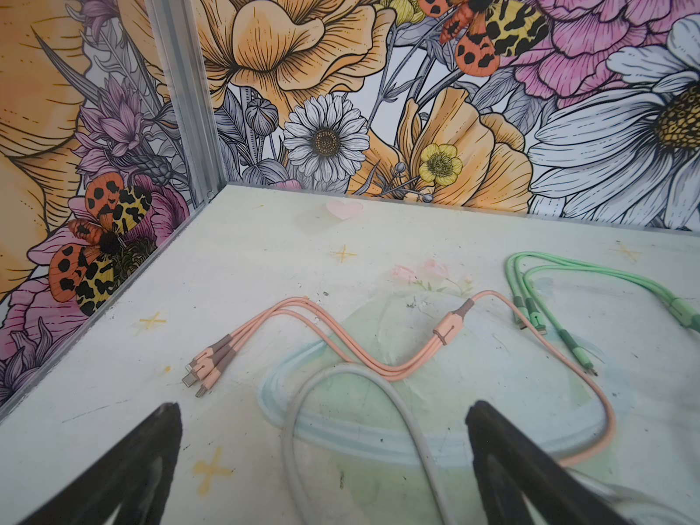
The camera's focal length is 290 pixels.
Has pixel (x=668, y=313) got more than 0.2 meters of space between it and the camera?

yes

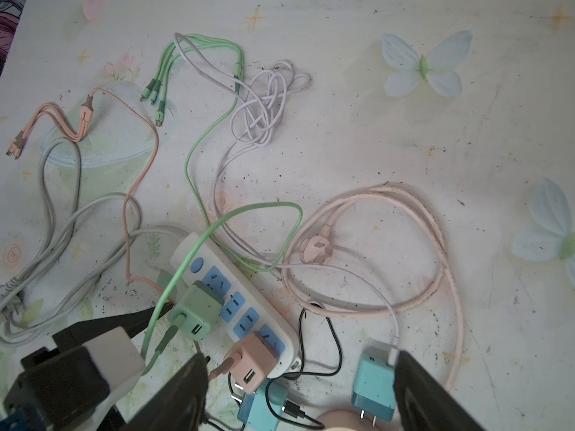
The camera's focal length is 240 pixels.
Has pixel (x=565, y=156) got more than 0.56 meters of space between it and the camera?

no

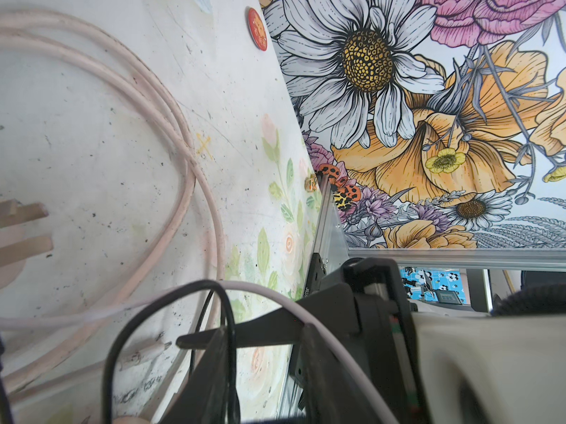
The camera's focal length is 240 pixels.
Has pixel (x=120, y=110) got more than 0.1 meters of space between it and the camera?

yes

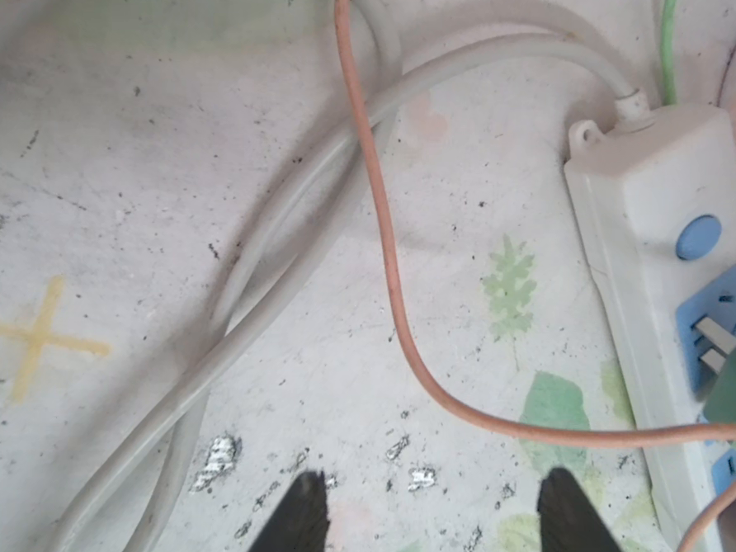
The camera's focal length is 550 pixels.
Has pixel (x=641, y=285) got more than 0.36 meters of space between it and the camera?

no

